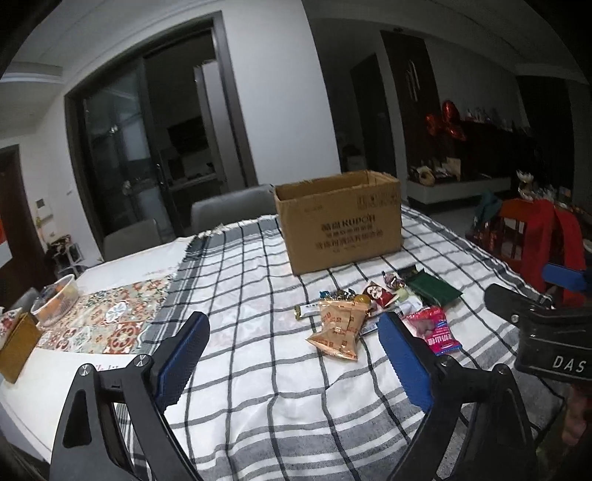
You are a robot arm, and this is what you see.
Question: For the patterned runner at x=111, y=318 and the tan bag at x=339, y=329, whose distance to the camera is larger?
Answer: patterned runner

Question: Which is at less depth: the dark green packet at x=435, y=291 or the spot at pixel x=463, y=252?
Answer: dark green packet at x=435, y=291

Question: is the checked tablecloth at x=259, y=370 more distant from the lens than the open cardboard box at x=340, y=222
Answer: no

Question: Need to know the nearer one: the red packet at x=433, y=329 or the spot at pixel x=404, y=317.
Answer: red packet at x=433, y=329

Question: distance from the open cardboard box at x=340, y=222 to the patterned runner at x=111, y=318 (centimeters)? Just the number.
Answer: 57.8

